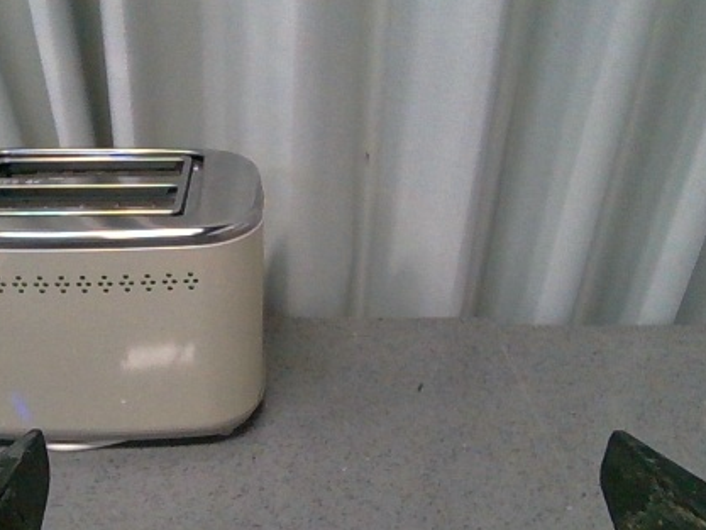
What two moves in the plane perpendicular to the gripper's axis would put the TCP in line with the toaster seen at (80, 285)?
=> left by 4.7 in; down by 5.2 in
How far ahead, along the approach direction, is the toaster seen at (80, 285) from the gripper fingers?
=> about 11.4 in
